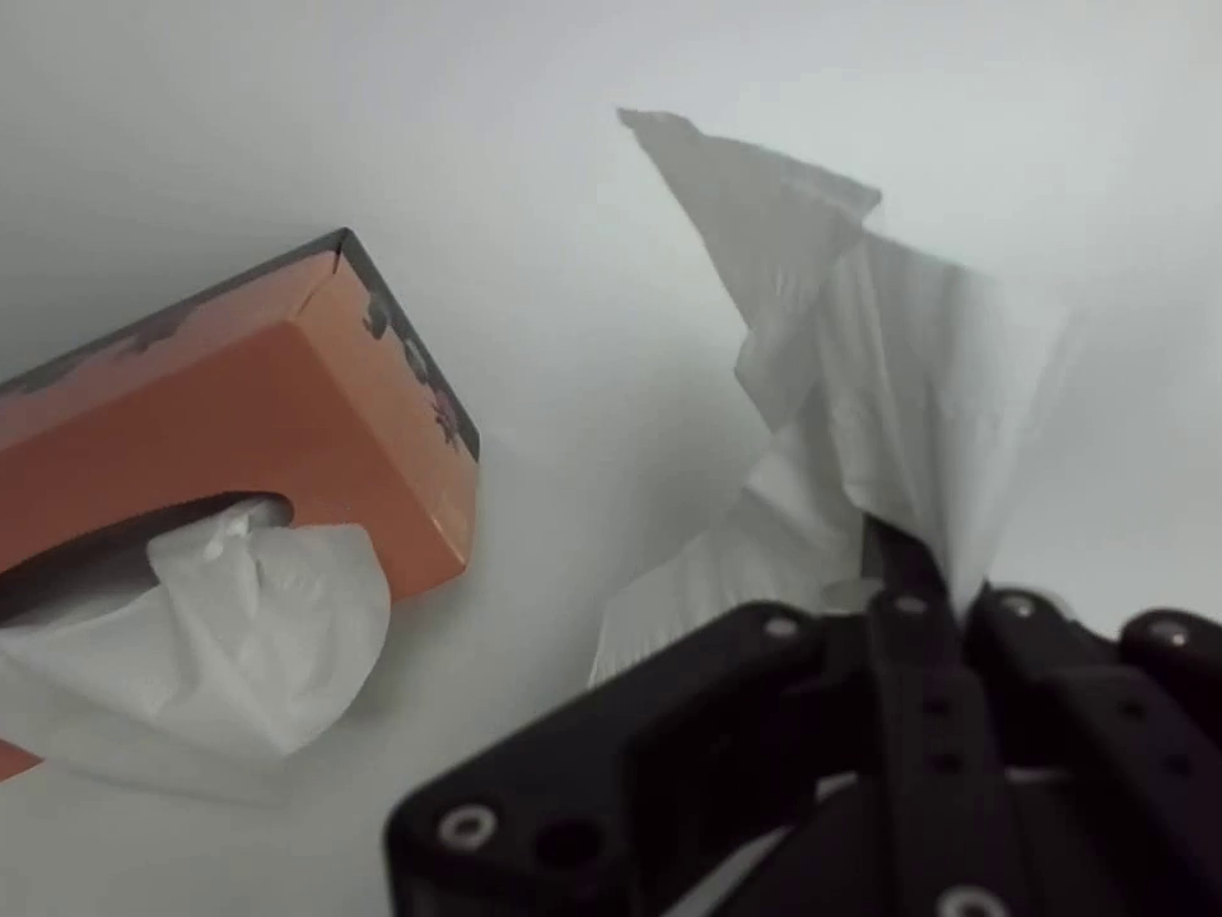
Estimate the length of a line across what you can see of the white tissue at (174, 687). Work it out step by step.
Real size: about 14.5 cm
Edge pixels: (42, 757), (385, 577)
Apparent size = sqrt((385 - 42)^2 + (757 - 577)^2) = 387 px
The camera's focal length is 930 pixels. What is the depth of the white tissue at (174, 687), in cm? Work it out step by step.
Depth = focal length * real size / apparent size = 930 * 14.5 / 387 = 34.8 cm
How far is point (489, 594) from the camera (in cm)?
52.4
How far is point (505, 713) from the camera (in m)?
0.568
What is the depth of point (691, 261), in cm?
46.1
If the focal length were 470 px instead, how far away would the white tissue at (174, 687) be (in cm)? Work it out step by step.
Depth = focal length * real size / apparent size = 470 * 14.5 / 387 = 17.6 cm
